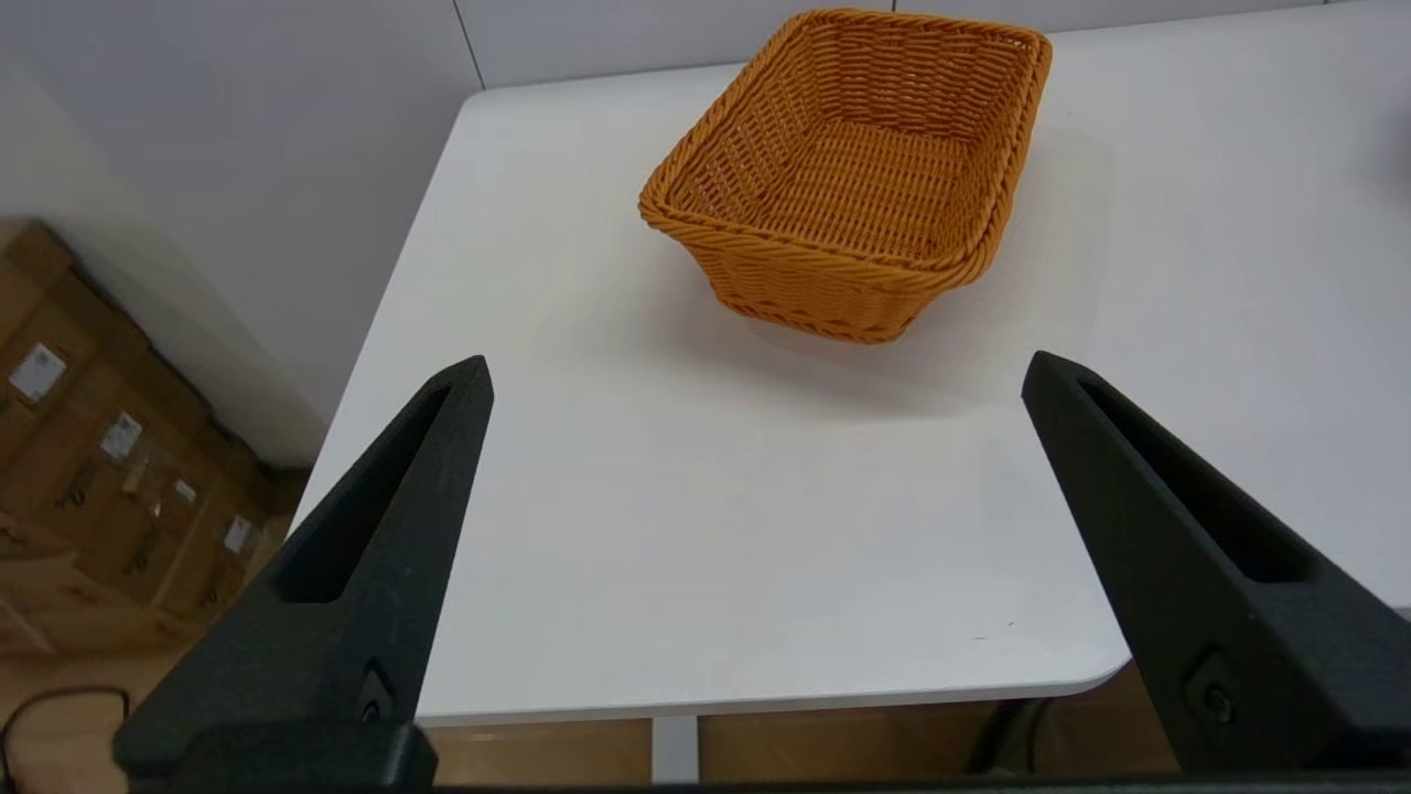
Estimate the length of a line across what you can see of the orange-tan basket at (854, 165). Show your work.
Physical span ≈ 19.7 cm
Opposite edges: (695, 124), (1012, 204)
Apparent span = √((1012 - 695)² + (204 - 124)²) = 327 px
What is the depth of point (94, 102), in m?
0.682
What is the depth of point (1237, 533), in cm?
8.4
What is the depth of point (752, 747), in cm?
91.7
